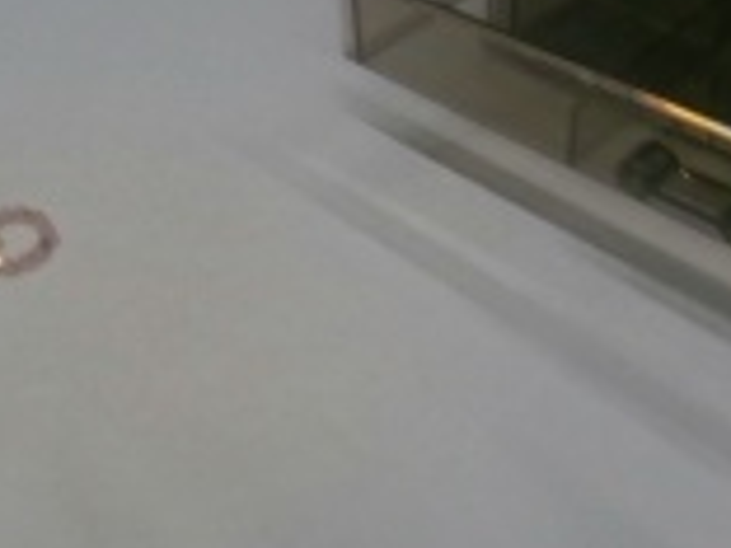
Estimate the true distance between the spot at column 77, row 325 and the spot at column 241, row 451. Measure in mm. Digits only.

61

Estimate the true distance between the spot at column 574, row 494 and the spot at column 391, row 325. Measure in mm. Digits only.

63

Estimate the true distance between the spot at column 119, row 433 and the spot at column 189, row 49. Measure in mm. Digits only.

177

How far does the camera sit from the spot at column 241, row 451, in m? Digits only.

0.230

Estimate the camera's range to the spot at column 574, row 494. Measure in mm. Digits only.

223

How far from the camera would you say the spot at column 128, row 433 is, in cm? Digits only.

23.4

